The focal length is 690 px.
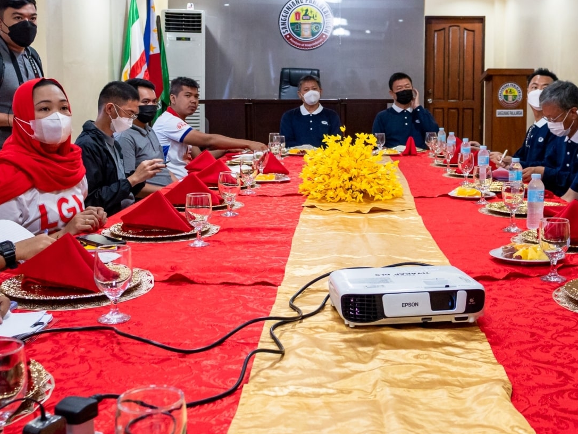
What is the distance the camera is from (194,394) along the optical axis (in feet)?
3.65

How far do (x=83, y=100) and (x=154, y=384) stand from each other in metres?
6.33

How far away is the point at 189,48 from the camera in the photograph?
9112 millimetres

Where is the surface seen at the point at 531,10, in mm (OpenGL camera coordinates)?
(2886, 2453, -7793)

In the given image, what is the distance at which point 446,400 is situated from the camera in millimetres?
1075

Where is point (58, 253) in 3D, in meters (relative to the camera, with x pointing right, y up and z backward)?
(-0.51, -0.08, -1.59)

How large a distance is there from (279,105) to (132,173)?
17.8ft

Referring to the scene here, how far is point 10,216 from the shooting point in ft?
8.04

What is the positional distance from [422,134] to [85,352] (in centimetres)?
539

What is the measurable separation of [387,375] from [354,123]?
8153 mm

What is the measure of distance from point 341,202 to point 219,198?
49 cm

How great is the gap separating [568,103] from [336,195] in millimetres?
1670

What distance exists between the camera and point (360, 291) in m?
1.35

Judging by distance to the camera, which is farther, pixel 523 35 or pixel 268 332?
pixel 523 35

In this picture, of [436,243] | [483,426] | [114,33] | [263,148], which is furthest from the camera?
[114,33]

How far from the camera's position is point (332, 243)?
82.6 inches

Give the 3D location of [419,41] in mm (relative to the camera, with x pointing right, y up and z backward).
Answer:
(1803, 2415, -9196)

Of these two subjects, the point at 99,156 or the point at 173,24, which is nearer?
the point at 99,156

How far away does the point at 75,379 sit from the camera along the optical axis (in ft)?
3.85

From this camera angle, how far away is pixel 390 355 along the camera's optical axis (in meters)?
1.25

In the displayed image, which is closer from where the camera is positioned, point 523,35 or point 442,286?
point 442,286

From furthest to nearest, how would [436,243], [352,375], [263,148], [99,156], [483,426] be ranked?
[263,148] → [99,156] → [436,243] → [352,375] → [483,426]

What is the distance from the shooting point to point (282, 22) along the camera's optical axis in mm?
9278
